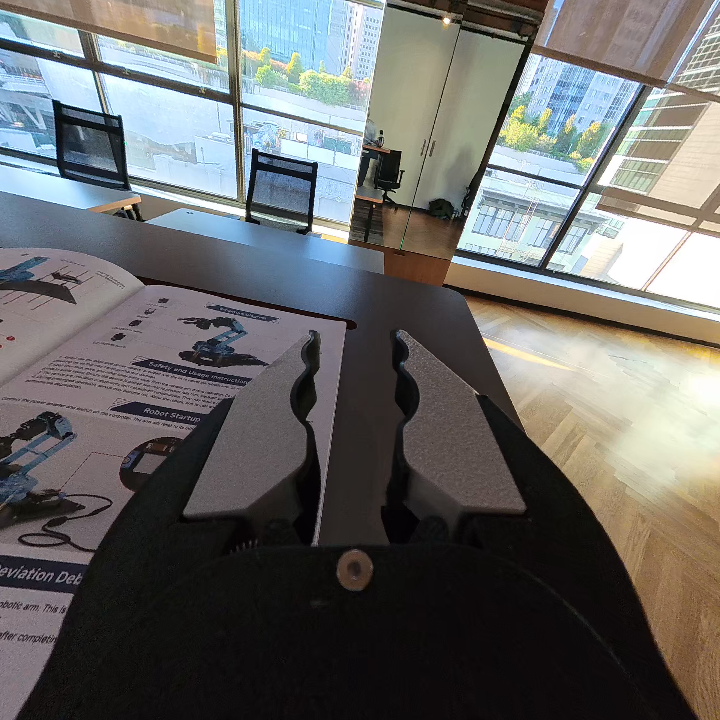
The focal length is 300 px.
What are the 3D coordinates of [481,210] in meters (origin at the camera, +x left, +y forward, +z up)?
(-1.241, 3.091, 1.533)

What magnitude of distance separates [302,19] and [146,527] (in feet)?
11.722

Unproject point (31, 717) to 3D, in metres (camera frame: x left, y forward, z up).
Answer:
(0.043, 0.039, -0.047)

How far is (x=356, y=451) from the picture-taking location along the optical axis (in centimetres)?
20.2

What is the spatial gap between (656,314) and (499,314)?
182.6 centimetres

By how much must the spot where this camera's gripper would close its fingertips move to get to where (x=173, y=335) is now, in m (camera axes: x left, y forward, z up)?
(0.156, 0.101, 0.007)

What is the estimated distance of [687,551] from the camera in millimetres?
1362

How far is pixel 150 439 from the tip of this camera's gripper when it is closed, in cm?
14.0

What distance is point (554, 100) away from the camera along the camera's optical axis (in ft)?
8.369

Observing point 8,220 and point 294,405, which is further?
point 8,220

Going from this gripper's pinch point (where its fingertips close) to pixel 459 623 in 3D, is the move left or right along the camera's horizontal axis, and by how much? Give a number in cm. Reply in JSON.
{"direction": "right", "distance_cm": 1.6}

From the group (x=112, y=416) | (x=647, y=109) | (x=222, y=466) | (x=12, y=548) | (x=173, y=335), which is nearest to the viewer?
(x=222, y=466)

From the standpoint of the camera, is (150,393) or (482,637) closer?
(482,637)

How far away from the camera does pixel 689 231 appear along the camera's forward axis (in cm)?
305.6

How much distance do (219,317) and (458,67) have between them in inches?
104.96

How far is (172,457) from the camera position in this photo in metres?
0.074

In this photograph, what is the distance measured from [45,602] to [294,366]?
0.448 ft

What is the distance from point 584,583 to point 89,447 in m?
0.224

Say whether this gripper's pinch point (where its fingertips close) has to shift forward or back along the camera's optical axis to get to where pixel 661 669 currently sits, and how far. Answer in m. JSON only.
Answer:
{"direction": "back", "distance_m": 0.110}

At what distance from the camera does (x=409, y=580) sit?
4.9cm

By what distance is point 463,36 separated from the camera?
1.915 meters

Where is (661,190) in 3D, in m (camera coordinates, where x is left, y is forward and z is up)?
(-2.865, 2.872, 1.610)

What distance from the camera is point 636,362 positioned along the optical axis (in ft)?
9.322

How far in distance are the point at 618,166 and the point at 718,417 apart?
230.7cm

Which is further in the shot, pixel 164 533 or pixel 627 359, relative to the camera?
pixel 627 359

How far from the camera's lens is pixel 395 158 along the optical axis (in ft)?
7.591

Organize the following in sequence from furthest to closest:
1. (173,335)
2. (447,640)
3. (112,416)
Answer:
(173,335) > (112,416) > (447,640)
